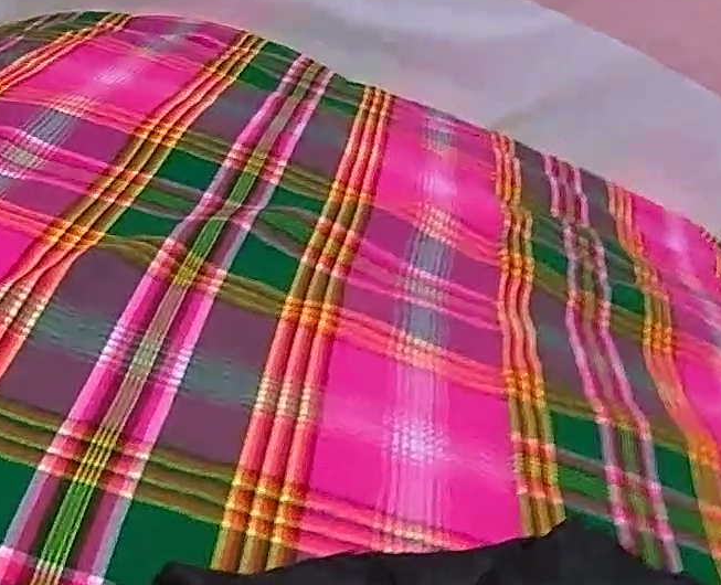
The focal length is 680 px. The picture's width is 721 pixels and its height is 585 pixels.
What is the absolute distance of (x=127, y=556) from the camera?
212 mm

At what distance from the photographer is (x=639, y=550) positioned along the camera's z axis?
30.7 cm

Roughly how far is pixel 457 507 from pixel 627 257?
1.236 feet

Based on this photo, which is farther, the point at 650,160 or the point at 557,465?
the point at 650,160

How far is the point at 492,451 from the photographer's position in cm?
32.8

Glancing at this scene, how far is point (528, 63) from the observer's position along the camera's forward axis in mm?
673

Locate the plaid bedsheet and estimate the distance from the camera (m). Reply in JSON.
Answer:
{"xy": [213, 338], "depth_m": 0.321}

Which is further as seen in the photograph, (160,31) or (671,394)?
(160,31)

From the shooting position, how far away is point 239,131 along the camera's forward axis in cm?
48.6

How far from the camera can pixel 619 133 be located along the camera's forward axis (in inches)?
27.30

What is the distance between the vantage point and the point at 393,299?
1.328 feet

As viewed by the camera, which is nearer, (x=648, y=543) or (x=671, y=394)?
(x=648, y=543)

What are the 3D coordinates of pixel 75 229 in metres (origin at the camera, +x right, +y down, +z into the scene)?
(-0.153, -0.042, 0.347)

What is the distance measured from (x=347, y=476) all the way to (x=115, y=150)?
10.74 inches

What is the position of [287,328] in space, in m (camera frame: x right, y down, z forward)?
(-0.037, 0.018, 0.348)

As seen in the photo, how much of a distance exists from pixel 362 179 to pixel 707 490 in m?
0.319

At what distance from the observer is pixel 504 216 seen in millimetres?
538

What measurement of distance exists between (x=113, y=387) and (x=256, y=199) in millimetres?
194
